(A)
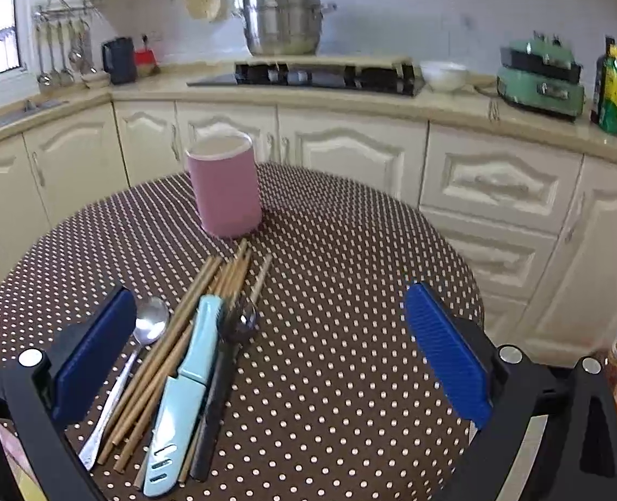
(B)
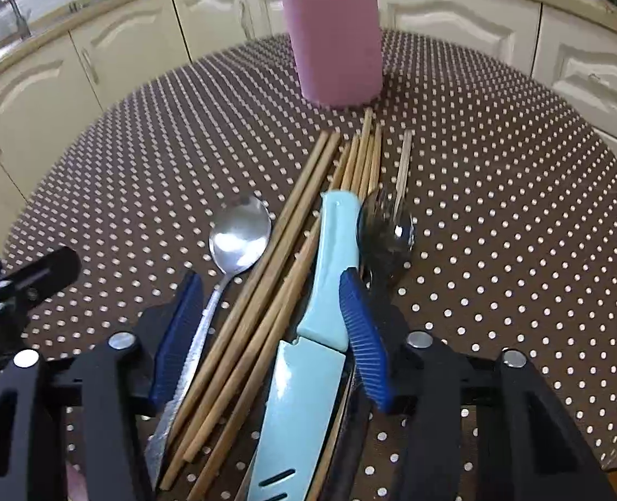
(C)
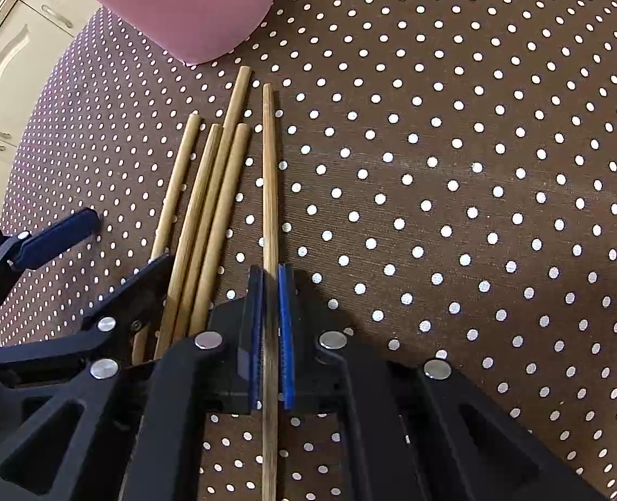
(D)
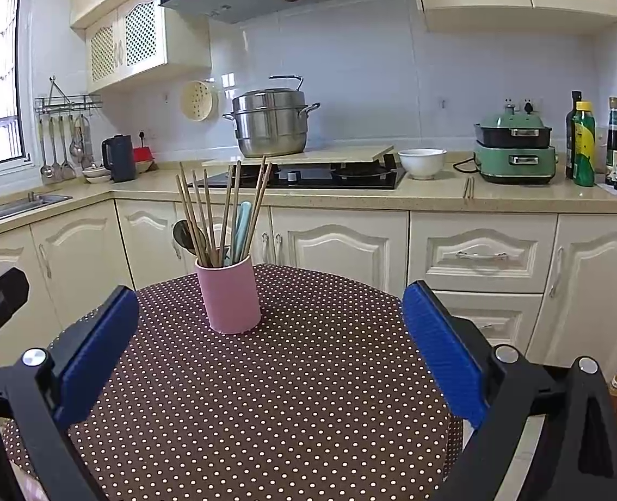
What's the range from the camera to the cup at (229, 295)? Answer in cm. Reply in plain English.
Roughly 45.2 cm from the viewpoint.
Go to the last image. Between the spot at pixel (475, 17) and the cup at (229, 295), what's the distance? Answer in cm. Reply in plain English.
That's roughly 113.9 cm.
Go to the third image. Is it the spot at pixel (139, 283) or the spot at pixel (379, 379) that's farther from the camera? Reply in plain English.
It would be the spot at pixel (139, 283).
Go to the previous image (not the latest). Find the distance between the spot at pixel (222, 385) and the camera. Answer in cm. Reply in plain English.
Maybe 7.1 cm.
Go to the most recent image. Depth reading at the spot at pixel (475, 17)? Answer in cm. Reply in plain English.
Around 82.6 cm.
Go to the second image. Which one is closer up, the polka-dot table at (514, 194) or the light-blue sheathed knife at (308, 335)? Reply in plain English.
Looks like the light-blue sheathed knife.
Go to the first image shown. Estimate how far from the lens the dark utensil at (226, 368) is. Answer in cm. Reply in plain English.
Approximately 24.5 cm.
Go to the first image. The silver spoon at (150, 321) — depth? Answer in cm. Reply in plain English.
Approximately 27.6 cm.
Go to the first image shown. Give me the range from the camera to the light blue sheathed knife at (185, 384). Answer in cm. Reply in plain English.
22.5 cm from the camera.
